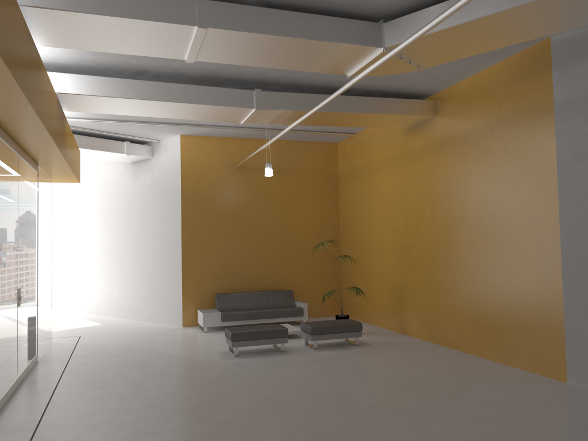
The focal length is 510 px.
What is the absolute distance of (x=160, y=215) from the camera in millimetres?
12483

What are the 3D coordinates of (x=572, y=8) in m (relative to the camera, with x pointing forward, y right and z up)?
(5.03, 2.75, 2.10)

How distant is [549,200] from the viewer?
674cm

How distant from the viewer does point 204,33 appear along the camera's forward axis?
5381 mm

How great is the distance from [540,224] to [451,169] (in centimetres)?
215

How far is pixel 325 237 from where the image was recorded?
42.9 ft

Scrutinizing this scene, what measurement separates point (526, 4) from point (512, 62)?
8.56 ft

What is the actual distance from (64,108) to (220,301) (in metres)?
5.52

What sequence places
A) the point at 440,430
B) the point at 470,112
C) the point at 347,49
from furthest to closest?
the point at 470,112 → the point at 347,49 → the point at 440,430

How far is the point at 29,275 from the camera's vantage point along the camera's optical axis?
785 centimetres

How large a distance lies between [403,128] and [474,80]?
2215mm

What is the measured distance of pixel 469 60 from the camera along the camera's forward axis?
7518 mm

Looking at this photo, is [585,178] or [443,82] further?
[443,82]

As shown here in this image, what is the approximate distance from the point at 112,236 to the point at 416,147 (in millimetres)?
8647

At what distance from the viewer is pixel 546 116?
6.77 metres

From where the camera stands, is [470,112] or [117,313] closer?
[470,112]

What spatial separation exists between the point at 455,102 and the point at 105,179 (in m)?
9.86

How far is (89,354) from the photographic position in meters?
8.98

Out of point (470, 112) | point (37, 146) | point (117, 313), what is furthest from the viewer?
point (117, 313)

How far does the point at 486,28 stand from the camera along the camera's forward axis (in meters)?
5.46

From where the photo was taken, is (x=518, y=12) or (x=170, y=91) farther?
(x=170, y=91)

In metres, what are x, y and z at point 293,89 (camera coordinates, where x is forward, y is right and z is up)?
(8.71, -0.01, 2.24)

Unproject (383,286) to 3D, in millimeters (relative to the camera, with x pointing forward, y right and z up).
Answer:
(11006, 1942, -1421)
